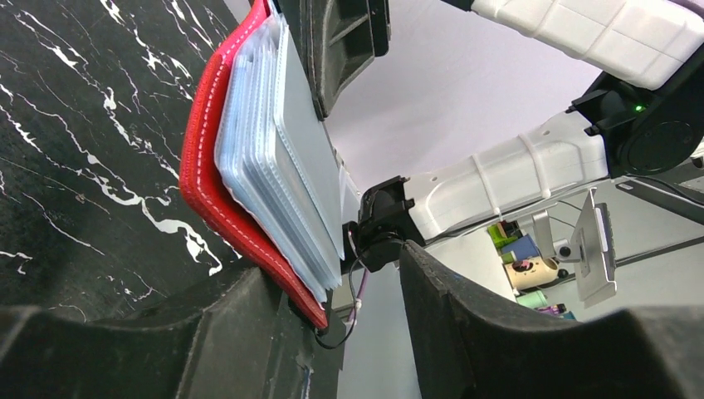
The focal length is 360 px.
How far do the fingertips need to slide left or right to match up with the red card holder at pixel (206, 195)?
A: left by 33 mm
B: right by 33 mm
A
